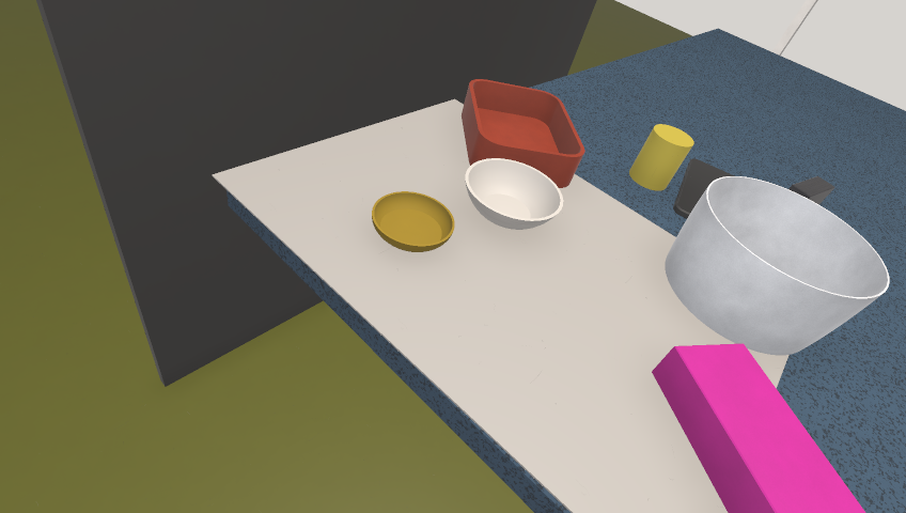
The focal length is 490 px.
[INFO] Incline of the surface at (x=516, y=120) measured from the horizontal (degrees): 1
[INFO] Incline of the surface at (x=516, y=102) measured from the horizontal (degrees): 90
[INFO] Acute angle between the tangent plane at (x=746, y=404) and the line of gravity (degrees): 90
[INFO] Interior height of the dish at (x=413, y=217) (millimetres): 13
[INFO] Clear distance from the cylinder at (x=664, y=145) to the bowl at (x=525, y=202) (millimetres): 152
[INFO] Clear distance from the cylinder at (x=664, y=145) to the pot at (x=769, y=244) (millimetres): 84
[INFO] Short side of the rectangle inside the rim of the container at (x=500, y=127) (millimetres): 107
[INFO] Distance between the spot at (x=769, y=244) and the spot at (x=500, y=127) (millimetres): 308
